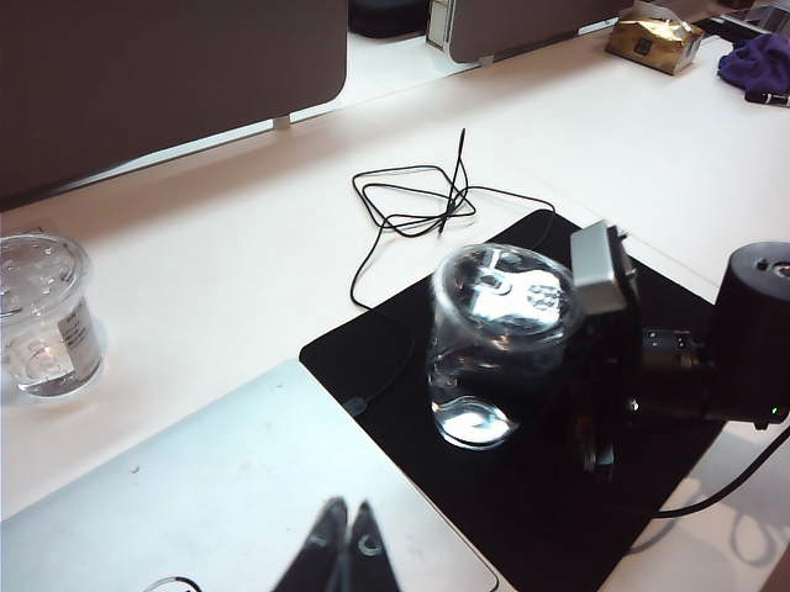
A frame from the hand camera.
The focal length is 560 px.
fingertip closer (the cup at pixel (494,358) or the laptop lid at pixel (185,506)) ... The cup.
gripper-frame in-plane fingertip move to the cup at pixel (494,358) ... Right by 2.4 inches, then down by 4.7 inches.
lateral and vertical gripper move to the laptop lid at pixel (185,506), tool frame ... Left by 5.4 inches, then down by 8.6 inches.
